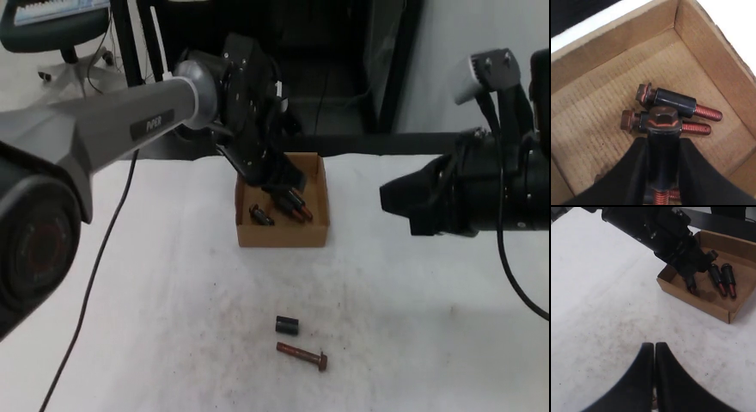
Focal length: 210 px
The sleeved bolt at [663, 123] lies at roughly 11 cm from the camera.
The range from the camera to point [678, 178] is 12 cm.
Of point [651, 145] and the cardboard box at [726, 59], the one with the larger depth is the cardboard box at [726, 59].
In this image, the depth of point [697, 45] is roughly 18 cm.
The z-distance from the camera to point [614, 126] is 18 cm.
Checking point [619, 82] against point [598, 45], the one with less depth is point [598, 45].
